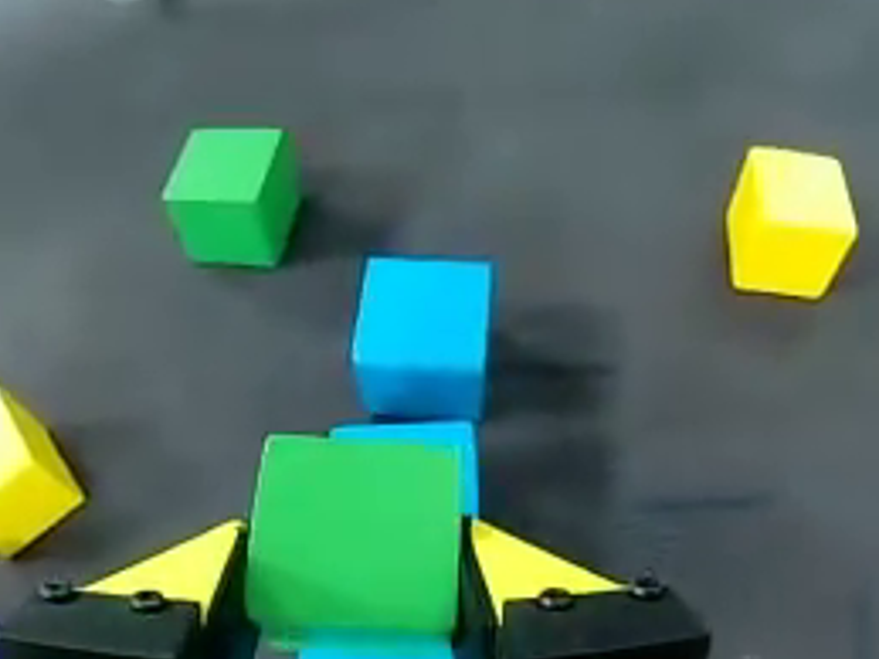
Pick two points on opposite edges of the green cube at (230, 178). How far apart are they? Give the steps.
Actual size ≈ 4.0 cm
Endpoints: (230, 130), (230, 263)
Apparent size = 263 − 130 = 133 px
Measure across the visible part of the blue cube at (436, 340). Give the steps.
Actual size ≈ 3.0 cm
Endpoints: (354, 335), (486, 343)
Apparent size = √((486 − 354)² + (343 − 335)²) = 132 px
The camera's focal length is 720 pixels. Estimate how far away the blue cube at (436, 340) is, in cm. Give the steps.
Depth = focal length × actual size ÷ apparent size = 720 × 3.0 ÷ 132 = 16.4 cm
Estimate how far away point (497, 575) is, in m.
0.08
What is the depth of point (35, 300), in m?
0.22
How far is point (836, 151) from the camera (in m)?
0.22
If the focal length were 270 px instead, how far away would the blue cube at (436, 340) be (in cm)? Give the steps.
Depth = focal length × actual size ÷ apparent size = 270 × 3.0 ÷ 132 = 6.1 cm
